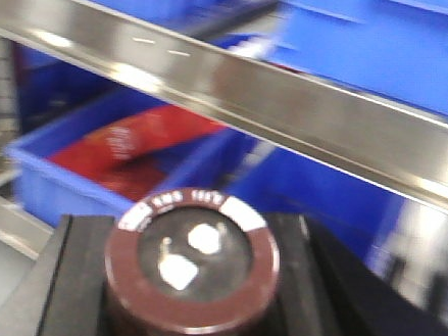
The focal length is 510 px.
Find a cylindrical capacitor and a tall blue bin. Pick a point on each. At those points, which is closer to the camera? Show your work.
Cylindrical capacitor: pixel (193, 253), depth: about 8.7 cm
Tall blue bin: pixel (48, 191), depth: about 101.3 cm
Compare the depths: 8.7 < 101.3
Closer: cylindrical capacitor
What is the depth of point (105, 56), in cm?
75.5
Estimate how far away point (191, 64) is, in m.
0.68
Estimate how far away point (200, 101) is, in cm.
68.0
